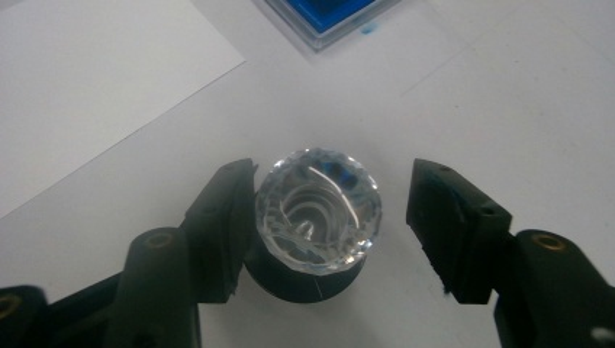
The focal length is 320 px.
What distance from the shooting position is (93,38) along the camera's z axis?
17.1 cm

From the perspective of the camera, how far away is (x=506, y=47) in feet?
0.662

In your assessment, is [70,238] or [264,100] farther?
[264,100]

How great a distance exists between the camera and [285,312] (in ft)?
0.452

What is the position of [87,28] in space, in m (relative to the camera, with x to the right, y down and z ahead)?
(-0.121, -0.080, 0.172)

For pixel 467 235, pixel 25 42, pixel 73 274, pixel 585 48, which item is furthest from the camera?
pixel 585 48

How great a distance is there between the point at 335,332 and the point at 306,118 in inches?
4.14

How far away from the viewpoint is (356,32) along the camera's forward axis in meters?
0.191

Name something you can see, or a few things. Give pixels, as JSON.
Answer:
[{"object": "clear faceted stamp", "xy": [319, 210]}]

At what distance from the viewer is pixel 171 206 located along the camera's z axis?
0.147m

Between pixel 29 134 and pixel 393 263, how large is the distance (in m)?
0.185

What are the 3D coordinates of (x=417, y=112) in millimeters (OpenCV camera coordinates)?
(62, -35, 178)

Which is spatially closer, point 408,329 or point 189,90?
point 408,329

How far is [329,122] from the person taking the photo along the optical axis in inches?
6.69

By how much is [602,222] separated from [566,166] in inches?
1.35

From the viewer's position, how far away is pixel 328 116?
0.561ft

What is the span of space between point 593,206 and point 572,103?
0.065 meters

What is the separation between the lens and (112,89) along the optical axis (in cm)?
16.2
